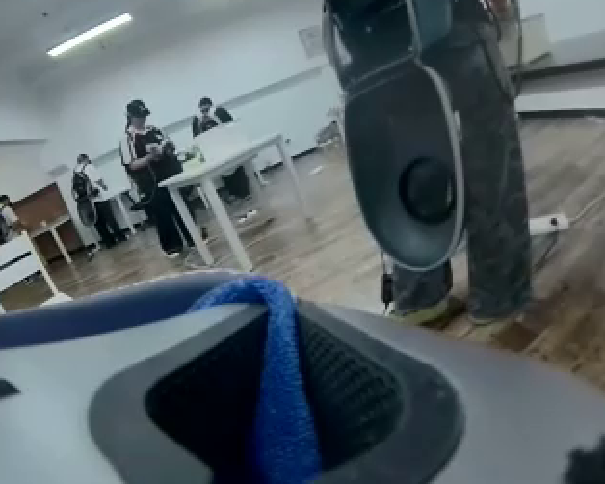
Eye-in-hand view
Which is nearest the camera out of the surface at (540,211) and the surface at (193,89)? the surface at (540,211)
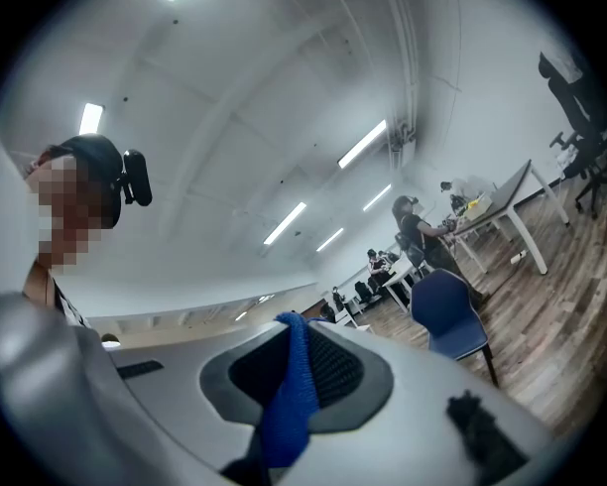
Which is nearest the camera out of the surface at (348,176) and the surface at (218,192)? the surface at (218,192)
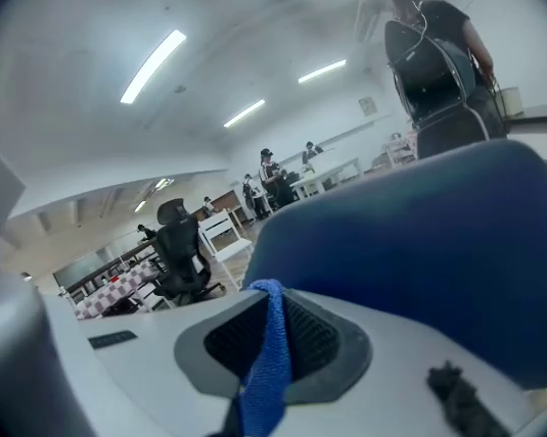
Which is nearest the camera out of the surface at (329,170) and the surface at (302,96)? the surface at (329,170)
